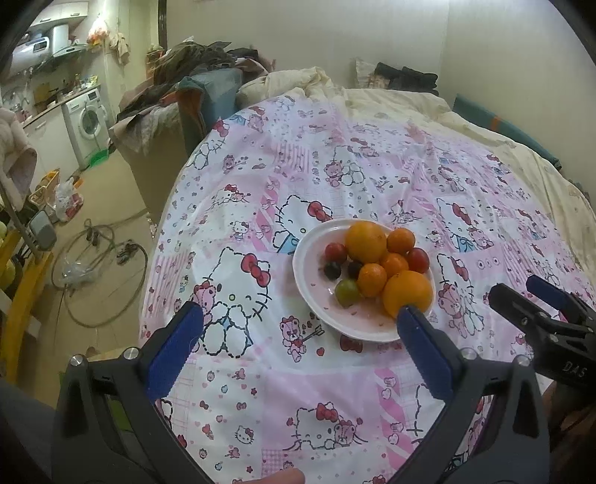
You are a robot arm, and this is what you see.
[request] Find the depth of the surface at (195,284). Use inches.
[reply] about 9.8 in
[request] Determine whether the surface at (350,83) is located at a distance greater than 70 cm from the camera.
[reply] yes
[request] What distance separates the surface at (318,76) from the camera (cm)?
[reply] about 88.6 cm
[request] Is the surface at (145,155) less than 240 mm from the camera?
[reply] no
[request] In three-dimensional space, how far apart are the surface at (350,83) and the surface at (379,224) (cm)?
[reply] about 149.3 cm
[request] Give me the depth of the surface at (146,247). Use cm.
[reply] about 90.4 cm
